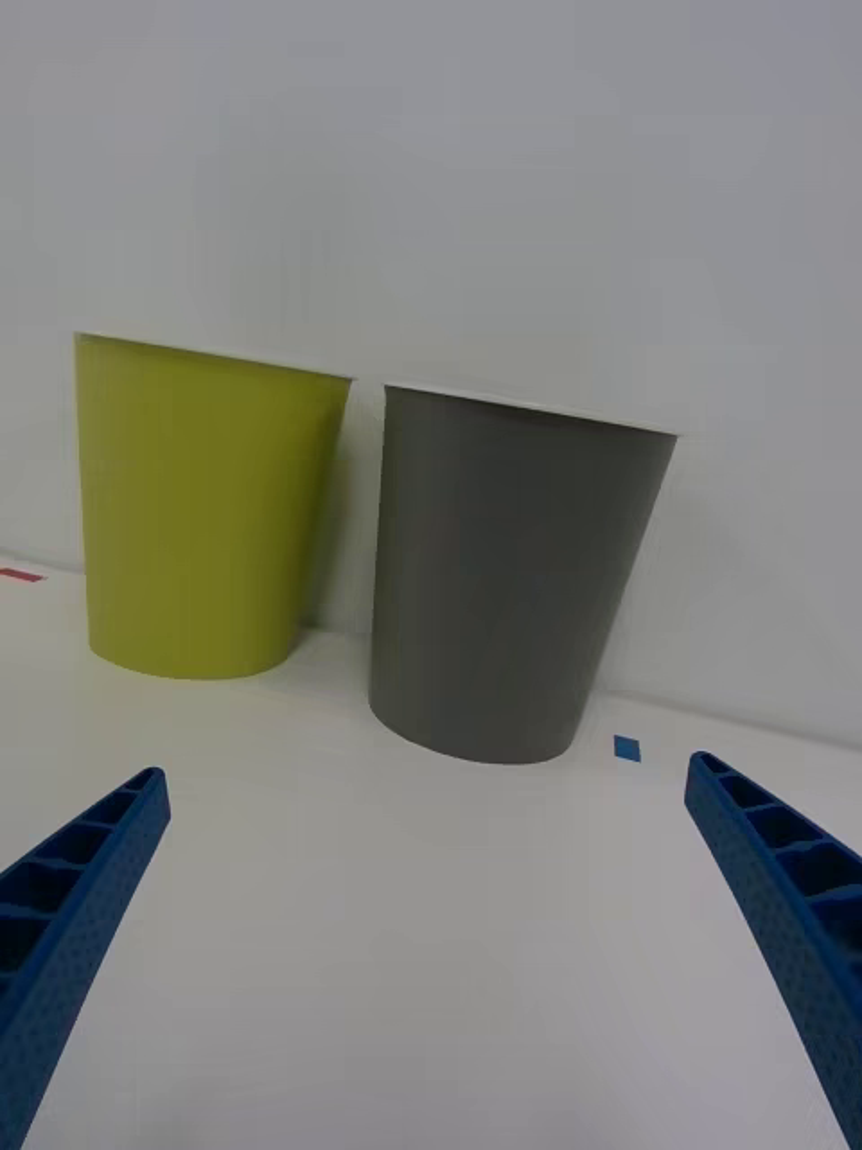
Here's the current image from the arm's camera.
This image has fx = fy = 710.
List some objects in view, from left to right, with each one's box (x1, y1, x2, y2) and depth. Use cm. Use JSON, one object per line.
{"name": "yellow-green bin", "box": [75, 334, 350, 679], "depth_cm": 45.8}
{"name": "dark gray bin", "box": [370, 386, 675, 764], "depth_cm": 41.4}

